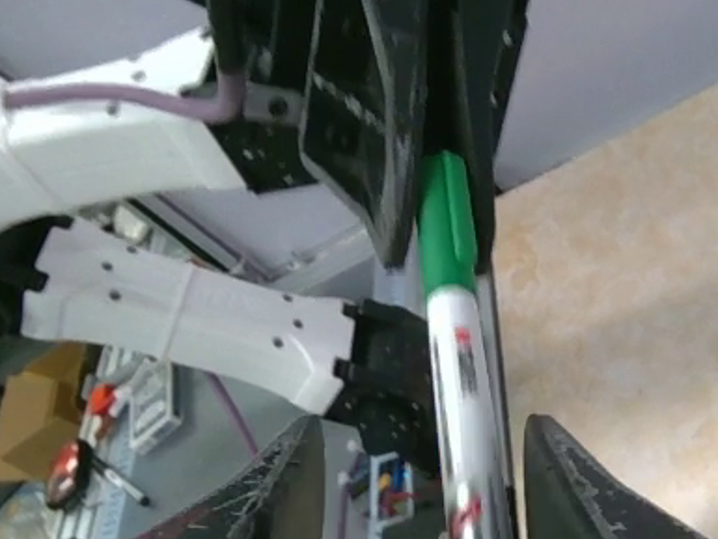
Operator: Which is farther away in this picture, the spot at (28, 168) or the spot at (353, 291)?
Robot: The spot at (353, 291).
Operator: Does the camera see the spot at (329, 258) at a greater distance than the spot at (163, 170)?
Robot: Yep.
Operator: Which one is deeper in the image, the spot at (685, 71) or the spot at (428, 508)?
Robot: The spot at (685, 71).
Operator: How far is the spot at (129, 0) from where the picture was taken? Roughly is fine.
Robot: 697 millimeters.
